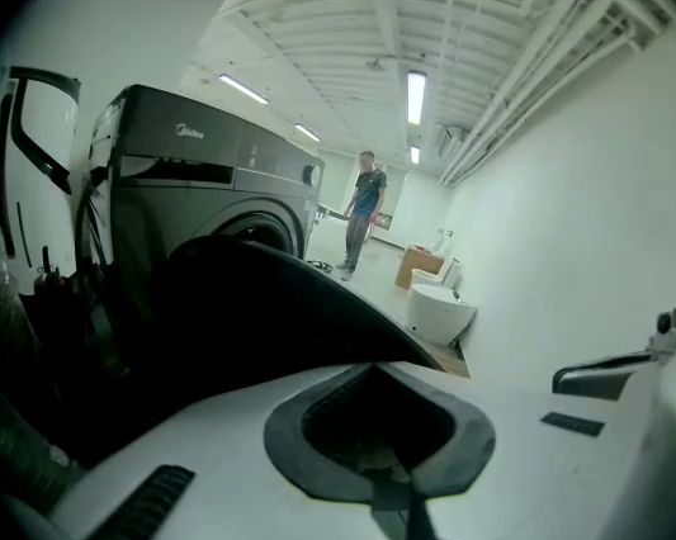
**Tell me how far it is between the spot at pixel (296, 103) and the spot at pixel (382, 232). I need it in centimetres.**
about 401 centimetres

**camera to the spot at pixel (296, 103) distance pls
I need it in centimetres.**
about 337 centimetres

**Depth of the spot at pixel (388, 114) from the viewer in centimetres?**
about 283 centimetres

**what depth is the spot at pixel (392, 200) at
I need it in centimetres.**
about 524 centimetres

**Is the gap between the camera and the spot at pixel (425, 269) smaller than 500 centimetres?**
yes

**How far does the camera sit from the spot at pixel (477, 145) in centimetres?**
about 209 centimetres

